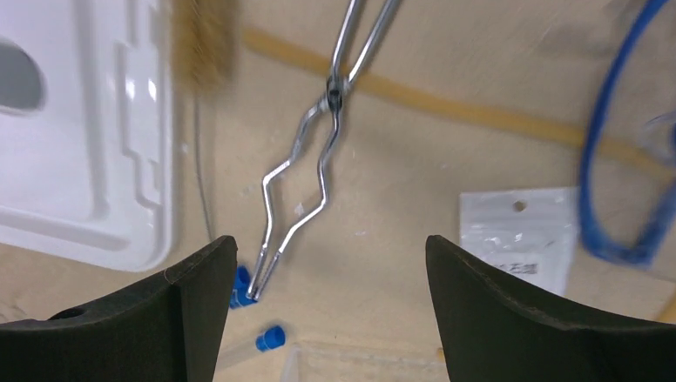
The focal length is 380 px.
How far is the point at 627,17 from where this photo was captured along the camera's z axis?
162 millimetres

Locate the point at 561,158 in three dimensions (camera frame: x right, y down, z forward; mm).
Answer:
(110, -16, 187)

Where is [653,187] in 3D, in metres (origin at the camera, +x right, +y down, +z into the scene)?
(0.157, -0.002, 0.187)

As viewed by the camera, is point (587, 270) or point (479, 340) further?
point (587, 270)

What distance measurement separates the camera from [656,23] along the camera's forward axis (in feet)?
0.530

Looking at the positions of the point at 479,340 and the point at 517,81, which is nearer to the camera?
the point at 479,340

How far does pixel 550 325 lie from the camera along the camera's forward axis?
0.064 meters

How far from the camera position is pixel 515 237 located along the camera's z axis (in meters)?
0.202

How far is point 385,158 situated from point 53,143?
175 mm

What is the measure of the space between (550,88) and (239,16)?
0.148 metres

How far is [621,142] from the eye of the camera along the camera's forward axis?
181mm

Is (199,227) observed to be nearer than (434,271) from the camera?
No

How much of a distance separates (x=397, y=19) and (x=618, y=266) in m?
0.178

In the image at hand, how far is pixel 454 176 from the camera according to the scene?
0.196 meters

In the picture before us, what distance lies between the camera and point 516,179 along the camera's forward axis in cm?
19.4

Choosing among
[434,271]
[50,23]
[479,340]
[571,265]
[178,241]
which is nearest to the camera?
[479,340]

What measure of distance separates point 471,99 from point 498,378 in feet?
0.436

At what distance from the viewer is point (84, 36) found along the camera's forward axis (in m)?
0.175

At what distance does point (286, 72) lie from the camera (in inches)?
7.30

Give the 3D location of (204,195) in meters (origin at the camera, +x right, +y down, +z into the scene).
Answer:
(-0.077, 0.003, 0.216)

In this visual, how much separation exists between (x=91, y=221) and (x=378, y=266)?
6.67 inches

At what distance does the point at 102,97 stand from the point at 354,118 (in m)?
0.125

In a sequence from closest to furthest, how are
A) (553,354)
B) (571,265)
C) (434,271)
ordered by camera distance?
(553,354)
(434,271)
(571,265)
